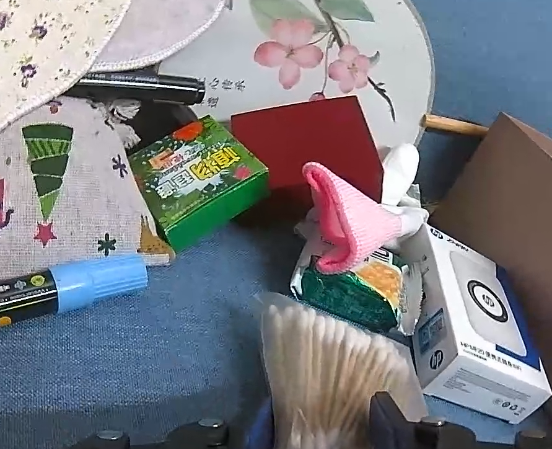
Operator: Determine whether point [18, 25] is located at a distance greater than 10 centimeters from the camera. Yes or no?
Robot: yes
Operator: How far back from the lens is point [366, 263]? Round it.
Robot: Approximately 23 centimeters.
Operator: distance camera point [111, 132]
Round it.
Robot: Roughly 20 centimeters.
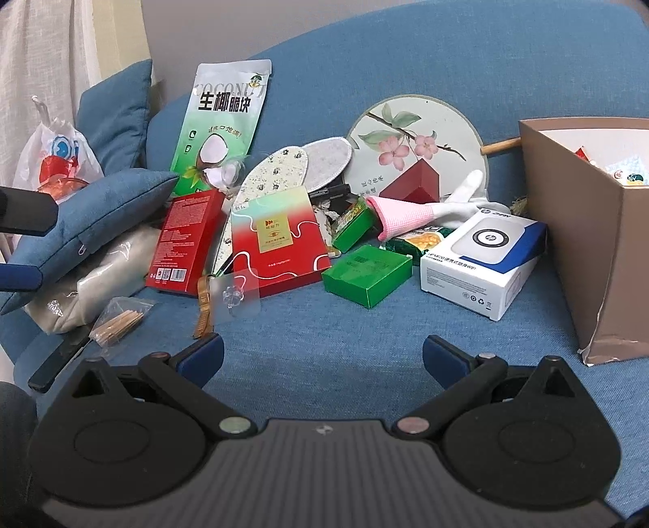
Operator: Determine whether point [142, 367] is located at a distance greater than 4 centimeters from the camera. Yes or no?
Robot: yes
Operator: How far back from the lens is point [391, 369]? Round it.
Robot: Approximately 18 centimeters.
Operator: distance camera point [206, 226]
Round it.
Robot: Roughly 35 centimeters.
